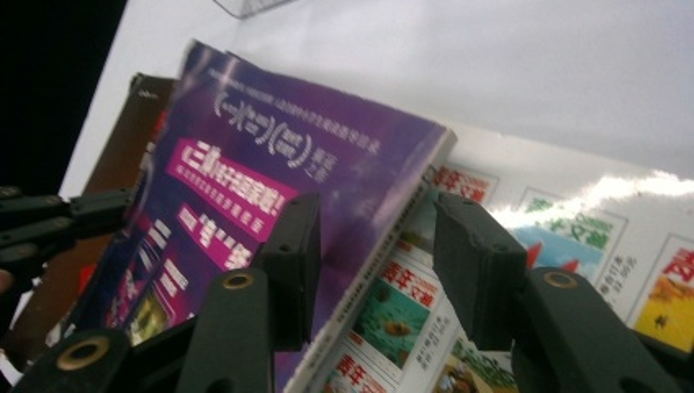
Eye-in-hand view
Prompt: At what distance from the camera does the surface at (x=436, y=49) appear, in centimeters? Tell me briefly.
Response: Maybe 15.6 cm.

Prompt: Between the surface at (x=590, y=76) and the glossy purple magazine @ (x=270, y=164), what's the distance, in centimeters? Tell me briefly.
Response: approx 12.6 cm

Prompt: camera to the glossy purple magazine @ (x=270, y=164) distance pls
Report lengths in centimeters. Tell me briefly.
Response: It's about 16.2 cm away.

